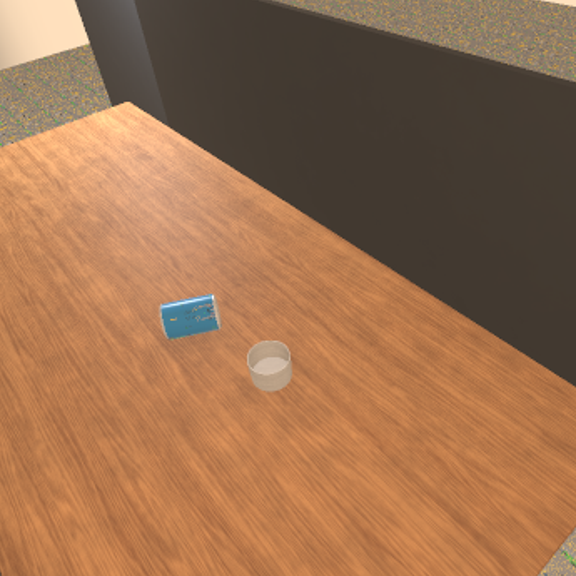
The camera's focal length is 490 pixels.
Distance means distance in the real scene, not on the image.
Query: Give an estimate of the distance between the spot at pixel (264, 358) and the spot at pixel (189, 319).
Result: 16 cm.
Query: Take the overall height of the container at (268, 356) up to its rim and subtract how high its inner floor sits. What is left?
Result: 5 cm.
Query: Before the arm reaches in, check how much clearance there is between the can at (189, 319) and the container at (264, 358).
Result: 11 cm.
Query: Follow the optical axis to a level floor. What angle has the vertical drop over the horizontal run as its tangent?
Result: 43 deg.
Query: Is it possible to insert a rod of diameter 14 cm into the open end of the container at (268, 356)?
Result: No.
